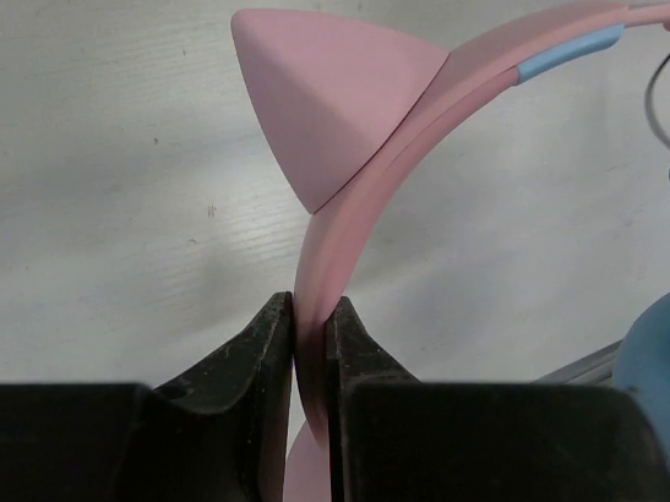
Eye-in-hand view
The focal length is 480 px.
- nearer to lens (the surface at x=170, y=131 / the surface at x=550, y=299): The surface at x=170, y=131
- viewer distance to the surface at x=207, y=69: 9.7 in
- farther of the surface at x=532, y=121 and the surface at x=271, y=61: The surface at x=532, y=121
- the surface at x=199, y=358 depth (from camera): 11.0 in
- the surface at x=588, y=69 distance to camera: 13.5 in
